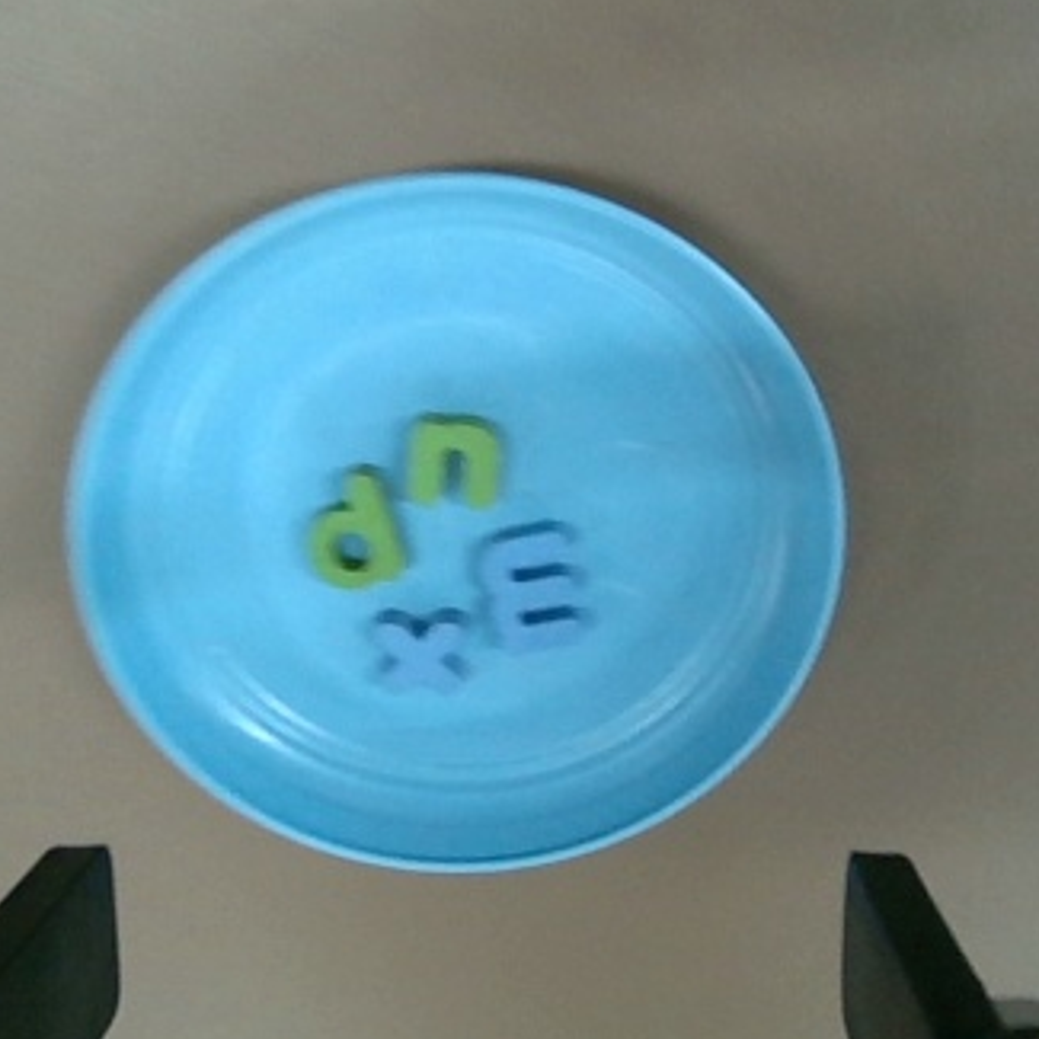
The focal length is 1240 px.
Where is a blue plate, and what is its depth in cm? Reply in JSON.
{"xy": [458, 503], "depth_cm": 34.1}
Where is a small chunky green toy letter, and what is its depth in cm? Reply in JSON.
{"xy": [359, 551], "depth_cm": 34.2}
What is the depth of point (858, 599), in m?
0.364
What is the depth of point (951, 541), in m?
0.359
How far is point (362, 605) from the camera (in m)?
0.350
